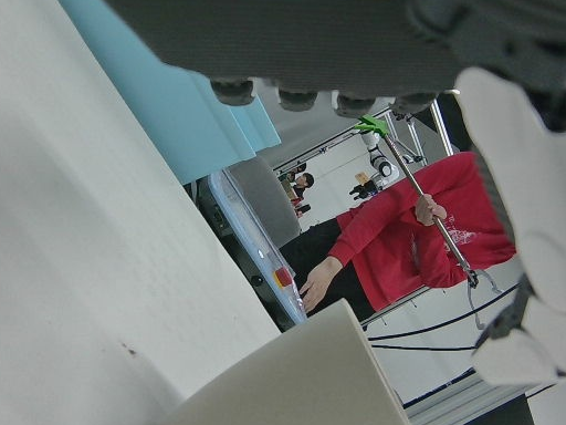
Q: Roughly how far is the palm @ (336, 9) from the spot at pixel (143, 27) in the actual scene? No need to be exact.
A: approx. 3 cm
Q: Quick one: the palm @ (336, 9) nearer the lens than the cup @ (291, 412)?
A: yes
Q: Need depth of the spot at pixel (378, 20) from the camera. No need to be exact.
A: approx. 8 cm
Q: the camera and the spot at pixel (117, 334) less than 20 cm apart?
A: no
